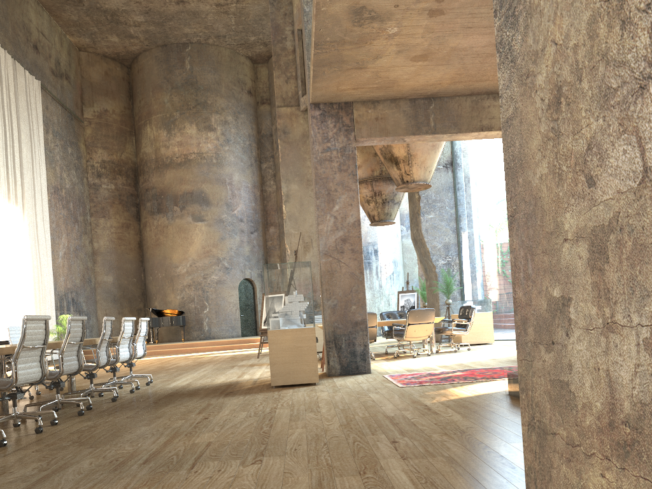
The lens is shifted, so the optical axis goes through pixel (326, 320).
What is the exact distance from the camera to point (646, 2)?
76 centimetres

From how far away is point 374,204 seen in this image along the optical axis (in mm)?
16951

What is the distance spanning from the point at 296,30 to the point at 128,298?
1215cm

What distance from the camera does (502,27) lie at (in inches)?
50.0

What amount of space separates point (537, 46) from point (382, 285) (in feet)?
68.2

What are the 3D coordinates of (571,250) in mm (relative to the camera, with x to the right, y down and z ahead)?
(447, -127, 1020)

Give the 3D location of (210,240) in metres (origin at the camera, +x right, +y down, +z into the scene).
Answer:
(-4.37, -3.02, 21.17)

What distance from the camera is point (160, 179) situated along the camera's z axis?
70.1ft

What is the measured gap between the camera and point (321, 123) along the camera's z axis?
310 inches

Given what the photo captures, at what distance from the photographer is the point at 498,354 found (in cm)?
957

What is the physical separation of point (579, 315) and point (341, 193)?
7116mm

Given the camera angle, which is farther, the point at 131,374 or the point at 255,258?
the point at 255,258

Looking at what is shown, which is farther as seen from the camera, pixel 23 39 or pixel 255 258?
pixel 255 258

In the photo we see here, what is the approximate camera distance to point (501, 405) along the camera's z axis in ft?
15.2

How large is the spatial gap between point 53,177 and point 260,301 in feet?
27.7

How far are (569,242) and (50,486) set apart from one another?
3.02 meters

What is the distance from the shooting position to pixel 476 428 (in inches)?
150

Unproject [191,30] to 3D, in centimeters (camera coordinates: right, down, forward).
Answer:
(-484, -1048, 2022)

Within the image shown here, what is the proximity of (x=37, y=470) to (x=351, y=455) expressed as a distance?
77.0 inches

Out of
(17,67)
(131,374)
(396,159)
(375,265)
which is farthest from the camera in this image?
(375,265)

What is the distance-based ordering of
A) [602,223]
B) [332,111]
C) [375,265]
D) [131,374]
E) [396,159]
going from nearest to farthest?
[602,223] → [332,111] → [131,374] → [396,159] → [375,265]

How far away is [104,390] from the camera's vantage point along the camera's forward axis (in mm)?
6726

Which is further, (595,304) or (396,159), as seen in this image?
(396,159)
